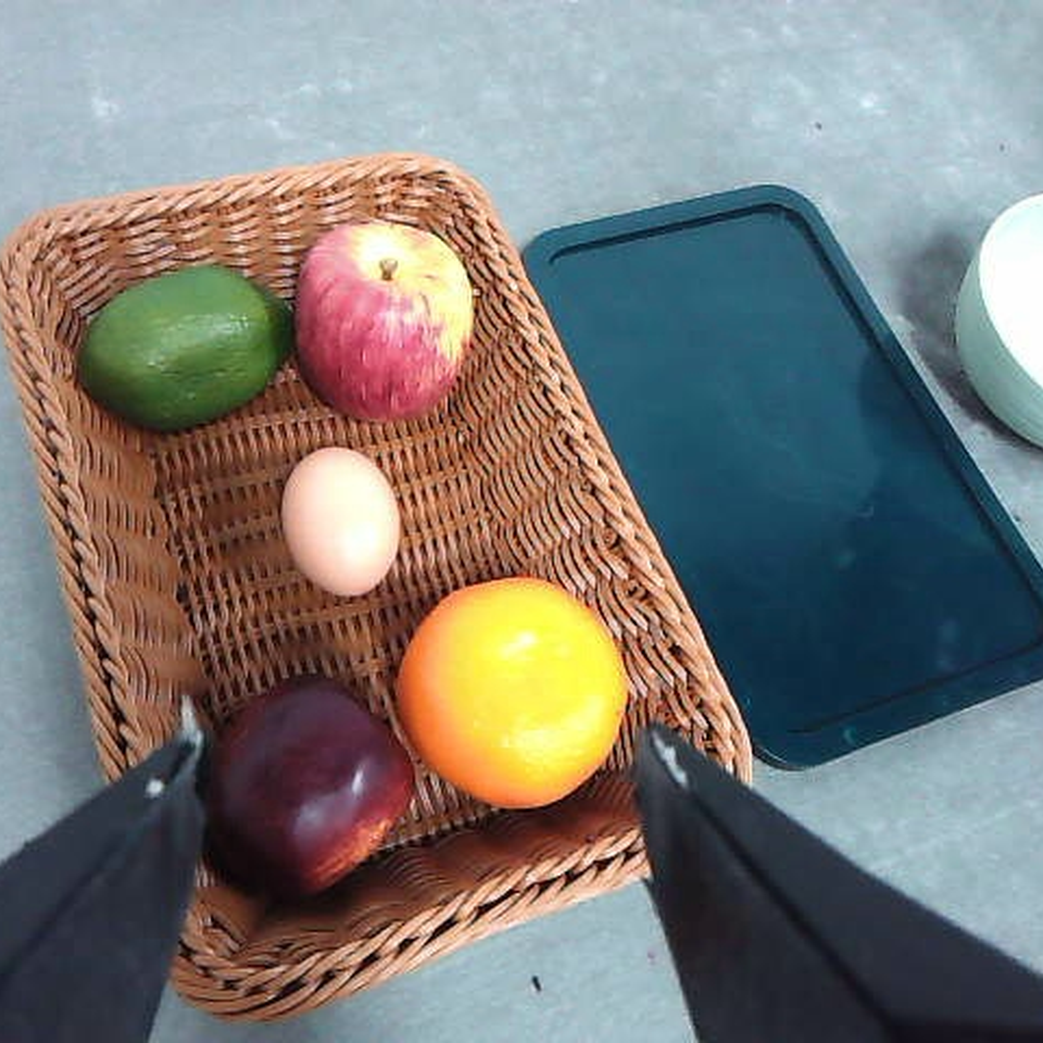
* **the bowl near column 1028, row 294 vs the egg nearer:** The egg.
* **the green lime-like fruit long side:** 82 mm.
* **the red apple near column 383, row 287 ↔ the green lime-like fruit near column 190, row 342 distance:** 75 mm.
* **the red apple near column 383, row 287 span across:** 68 mm.
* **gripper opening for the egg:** 43 mm.
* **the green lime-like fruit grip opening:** 57 mm.
